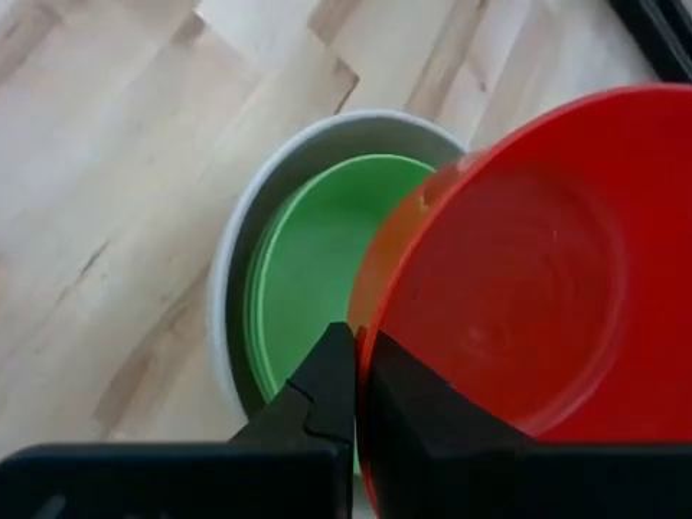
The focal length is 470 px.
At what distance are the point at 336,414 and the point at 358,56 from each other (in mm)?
250

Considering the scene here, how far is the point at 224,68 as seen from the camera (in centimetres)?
22.6

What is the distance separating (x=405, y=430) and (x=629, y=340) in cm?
11.8

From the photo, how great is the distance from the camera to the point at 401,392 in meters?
0.07

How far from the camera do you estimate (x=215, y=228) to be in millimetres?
226

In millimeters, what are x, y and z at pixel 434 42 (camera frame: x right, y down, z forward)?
(58, -143, 313)

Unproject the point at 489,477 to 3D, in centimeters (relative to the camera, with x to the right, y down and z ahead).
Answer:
(1.3, 2.0, 4.3)

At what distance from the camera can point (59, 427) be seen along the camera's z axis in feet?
0.60

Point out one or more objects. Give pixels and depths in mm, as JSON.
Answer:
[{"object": "green bowl", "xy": [307, 274], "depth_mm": 210}]

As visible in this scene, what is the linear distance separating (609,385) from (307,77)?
19.8cm

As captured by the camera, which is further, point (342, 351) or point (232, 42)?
point (232, 42)

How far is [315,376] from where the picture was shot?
3.04 inches

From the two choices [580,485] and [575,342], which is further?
[575,342]

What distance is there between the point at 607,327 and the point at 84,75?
0.23 meters

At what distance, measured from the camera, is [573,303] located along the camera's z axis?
14.7 centimetres

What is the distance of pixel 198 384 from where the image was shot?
220 mm

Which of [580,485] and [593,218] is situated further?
[593,218]

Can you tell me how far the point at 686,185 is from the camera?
0.13 m
